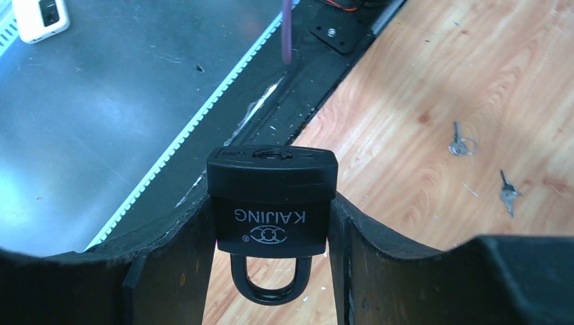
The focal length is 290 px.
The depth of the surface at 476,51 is 38.1 cm.
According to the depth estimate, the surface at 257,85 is 40.9 cm from the camera.
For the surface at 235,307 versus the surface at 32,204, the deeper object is the surface at 32,204.
